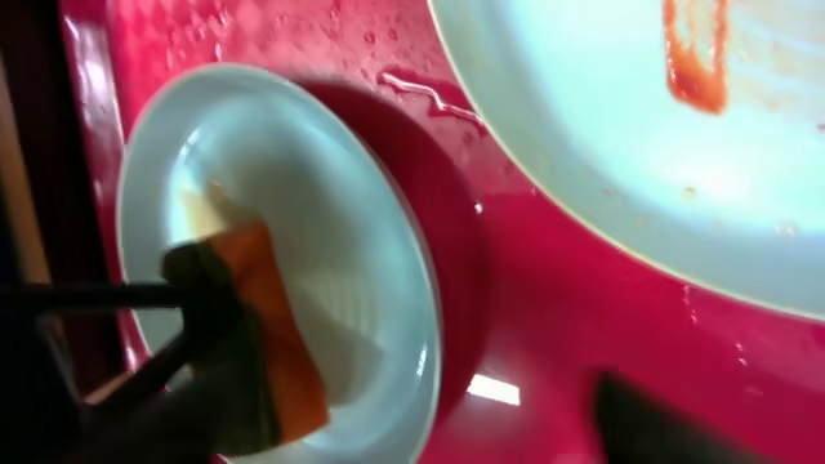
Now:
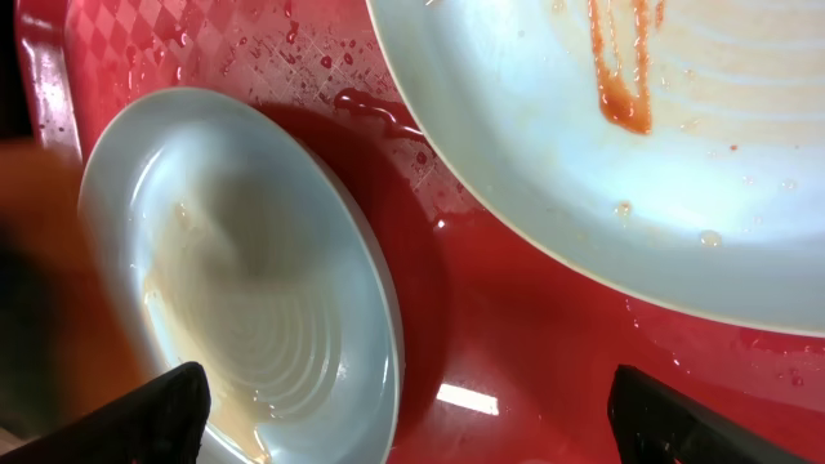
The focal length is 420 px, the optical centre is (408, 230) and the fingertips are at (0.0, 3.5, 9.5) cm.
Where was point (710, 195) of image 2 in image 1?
[789, 180]
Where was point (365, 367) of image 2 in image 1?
[400, 356]
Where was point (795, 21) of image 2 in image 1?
out of view
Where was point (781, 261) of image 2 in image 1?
out of view
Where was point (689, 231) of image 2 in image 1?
[761, 218]
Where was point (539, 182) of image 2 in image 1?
[595, 162]
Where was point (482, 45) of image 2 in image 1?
[539, 15]
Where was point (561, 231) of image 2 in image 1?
[617, 214]
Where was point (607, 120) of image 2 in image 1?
[675, 97]
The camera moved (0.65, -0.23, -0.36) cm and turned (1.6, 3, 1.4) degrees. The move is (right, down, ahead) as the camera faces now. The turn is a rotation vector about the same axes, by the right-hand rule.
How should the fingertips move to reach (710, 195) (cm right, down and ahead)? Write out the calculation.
Same point in image 1: (789, 180)
Lens distortion: small
Without the rotation = (789, 180) rotated by (-1.6, -3, -1.4) degrees = (749, 185)
Disparity in x = 749 - 710 = 39 px
Pixels from centre = 749 - 408 = 341 px
Depth = (focal length · move right - pixels from centre · move ahead) / disparity = (420 · 0.65 - 341 · (-0.36)) / 39 = (273 - (-122.76)) / 39 = 395.76 / 39 = 10.1 cm
Right of the camera = (x - centre x) · depth / focal length = (710 - 408) · 10.1 / 420 = 7.3 cm
Down from the camera = (y - centre y) · depth / focal length = (195 - 230) · 10.1 / 420 = -0.8 cm
From the fingertips = (right, down, depth) - fingertips = (7.3, -0.8, 10.1) - (0.0, 3.5, 9.5) = (7.3, -4.3, 0.6) cm
If I closed now, would that point be between the fingertips? no
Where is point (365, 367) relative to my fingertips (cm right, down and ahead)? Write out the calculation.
Same point in image 1: (400, 356)
Lens distortion: small
Without the rotation = (400, 356) rotated by (-1.6, -3, -1.4) degrees = (381, 370)
Disparity in x = 381 - 365 = 16 px
Pixels from centre = 381 - 408 = -27 px
Depth = (focal length · move right - pixels from centre · move ahead) / disparity = (420 · 0.65 - (-27) · (-0.36)) / 16 = (273 - 9.72) / 16 = 263.28 / 16 = 16.5 cm
Right of the camera = (x - centre x) · depth / focal length = (365 - 408) · 16.5 / 420 = -1.7 cm
Down from the camera = (y - centre y) · depth / focal length = (367 - 230) · 16.5 / 420 = 5.4 cm
From the fingertips = (right, down, depth) - fingertips = (-1.7, 5.4, 16.5) - (0.0, 3.5, 9.5) = (-1.7, 1.9, 7.0) cm
If I closed now, would that point be between the fingertips? no
